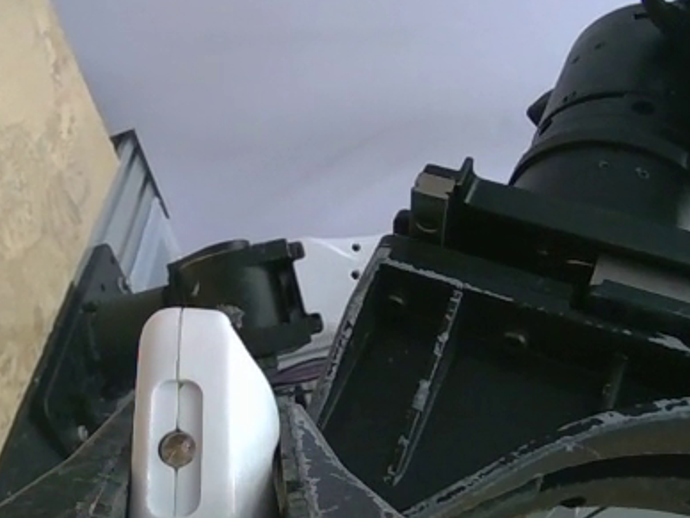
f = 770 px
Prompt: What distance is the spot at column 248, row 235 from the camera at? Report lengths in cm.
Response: 81.0 cm

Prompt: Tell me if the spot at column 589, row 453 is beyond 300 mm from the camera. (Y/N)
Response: N

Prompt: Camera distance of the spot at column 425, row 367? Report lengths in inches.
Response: 7.2 in

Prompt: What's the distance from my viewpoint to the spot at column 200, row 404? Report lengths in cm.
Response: 10.4 cm

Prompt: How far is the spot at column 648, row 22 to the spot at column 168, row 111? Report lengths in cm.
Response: 55.9 cm

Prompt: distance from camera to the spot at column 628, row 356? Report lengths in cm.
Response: 17.8 cm

